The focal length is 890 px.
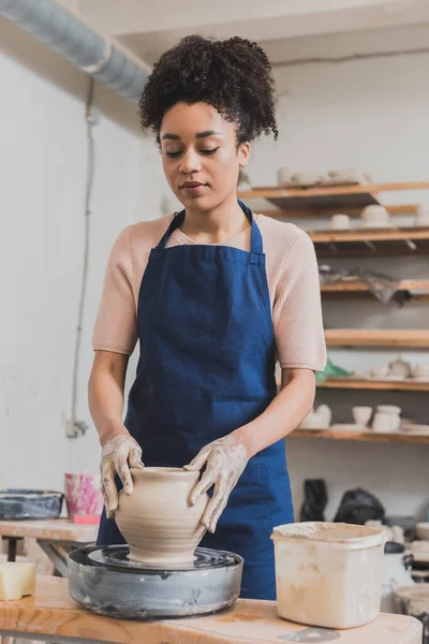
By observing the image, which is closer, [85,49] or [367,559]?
[367,559]

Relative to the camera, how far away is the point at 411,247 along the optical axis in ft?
15.1

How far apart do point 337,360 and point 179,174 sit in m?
3.29

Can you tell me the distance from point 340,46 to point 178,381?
3.73 meters

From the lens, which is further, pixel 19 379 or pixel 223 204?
pixel 19 379

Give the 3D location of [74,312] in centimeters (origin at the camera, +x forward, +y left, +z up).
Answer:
(468, 73, 5)

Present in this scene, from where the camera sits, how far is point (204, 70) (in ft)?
5.82

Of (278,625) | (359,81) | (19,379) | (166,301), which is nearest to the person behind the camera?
(278,625)

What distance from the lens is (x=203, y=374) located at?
5.91ft

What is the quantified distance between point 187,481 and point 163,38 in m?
3.89

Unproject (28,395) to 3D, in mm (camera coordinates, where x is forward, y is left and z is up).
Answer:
(4266, 890, -351)

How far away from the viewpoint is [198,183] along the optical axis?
1.75 meters

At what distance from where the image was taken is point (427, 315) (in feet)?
15.7

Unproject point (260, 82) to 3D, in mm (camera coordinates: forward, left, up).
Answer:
(1861, -95, 500)

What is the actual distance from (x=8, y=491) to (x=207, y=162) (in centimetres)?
185

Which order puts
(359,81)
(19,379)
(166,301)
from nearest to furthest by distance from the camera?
(166,301)
(19,379)
(359,81)

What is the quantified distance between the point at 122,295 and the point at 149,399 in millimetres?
231

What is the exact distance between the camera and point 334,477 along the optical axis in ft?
16.1

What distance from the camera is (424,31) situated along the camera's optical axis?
4.78 meters

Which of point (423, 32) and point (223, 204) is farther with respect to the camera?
point (423, 32)

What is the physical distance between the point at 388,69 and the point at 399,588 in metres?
2.79

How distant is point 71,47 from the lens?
4090 mm

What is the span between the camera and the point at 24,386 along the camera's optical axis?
4.21 m
